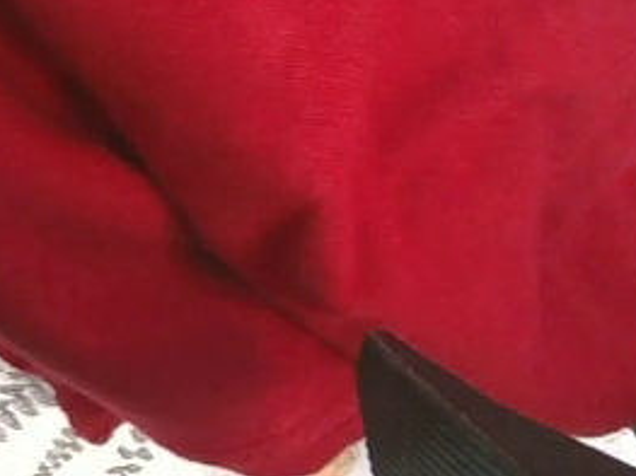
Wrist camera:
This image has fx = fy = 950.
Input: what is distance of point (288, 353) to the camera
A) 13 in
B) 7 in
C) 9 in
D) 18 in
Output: B)
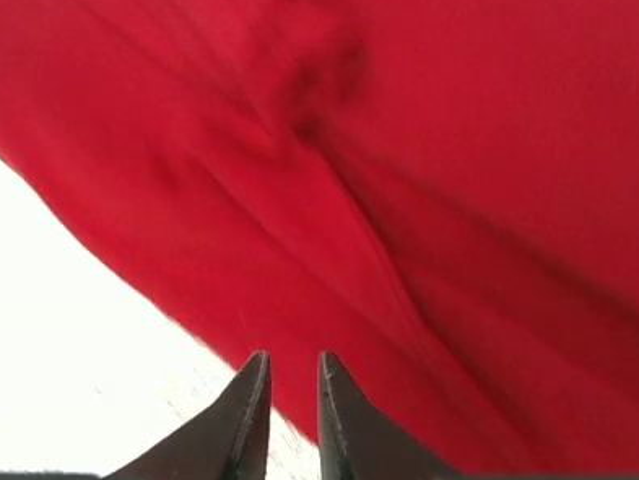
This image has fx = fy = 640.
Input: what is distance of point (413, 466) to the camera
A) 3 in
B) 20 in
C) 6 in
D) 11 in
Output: A)
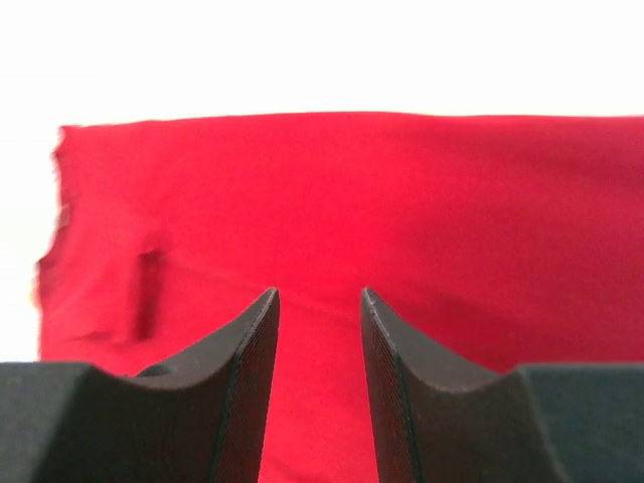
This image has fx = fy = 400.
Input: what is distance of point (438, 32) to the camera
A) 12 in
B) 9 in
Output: B)
